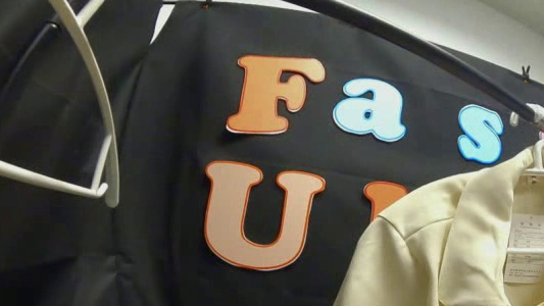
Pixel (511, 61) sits 1561 millimeters from the camera.
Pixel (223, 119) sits 981 millimeters from the camera.
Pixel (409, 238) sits 294 millimeters from the camera.
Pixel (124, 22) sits 861 millimeters from the camera.
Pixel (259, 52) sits 1073 millimeters from the camera.
